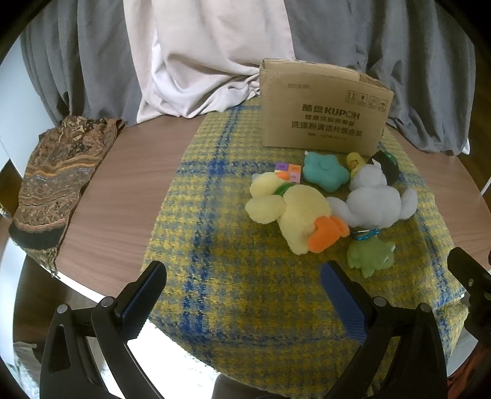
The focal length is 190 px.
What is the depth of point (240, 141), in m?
0.370
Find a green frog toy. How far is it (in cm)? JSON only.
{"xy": [370, 254], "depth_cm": 17.0}
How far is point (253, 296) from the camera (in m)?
0.190
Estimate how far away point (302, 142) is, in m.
0.322
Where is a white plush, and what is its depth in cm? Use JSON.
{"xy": [374, 204], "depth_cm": 19.3}
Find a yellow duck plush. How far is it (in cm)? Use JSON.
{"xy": [300, 211], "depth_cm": 18.3}
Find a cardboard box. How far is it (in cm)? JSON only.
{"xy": [326, 107], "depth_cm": 25.4}
